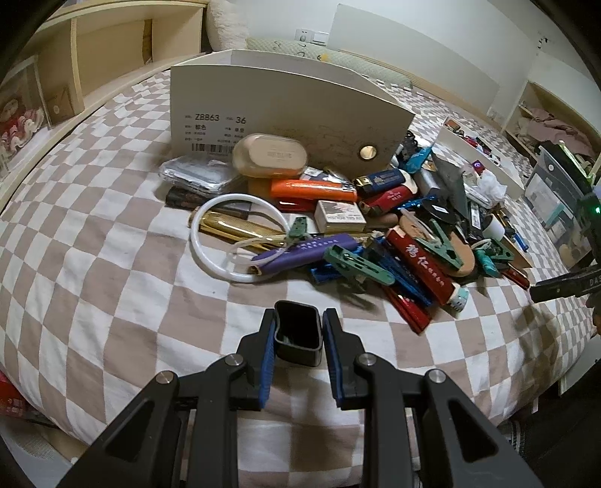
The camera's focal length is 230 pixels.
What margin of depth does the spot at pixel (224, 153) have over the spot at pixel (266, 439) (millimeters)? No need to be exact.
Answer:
134
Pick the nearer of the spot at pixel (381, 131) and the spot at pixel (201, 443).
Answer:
spot at pixel (201, 443)
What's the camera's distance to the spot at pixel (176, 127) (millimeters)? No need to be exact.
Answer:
196
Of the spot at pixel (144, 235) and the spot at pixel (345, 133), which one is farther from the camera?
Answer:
spot at pixel (345, 133)
